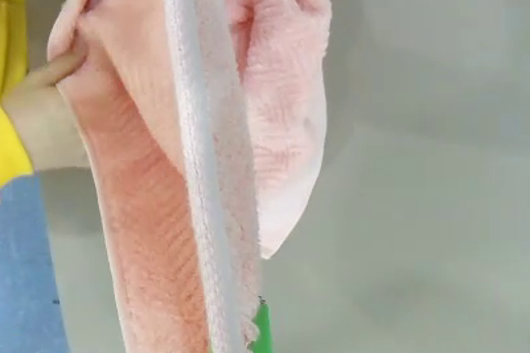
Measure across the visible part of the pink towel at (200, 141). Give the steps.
Physical size: about 22.2 cm
Edge pixels: (85, 136), (321, 147)
Size in pixels = sqrt((321 - 85)^2 + (147 - 136)^2) = 236 px
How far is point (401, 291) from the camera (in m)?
0.49
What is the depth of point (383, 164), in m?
0.47
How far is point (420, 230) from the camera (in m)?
0.47
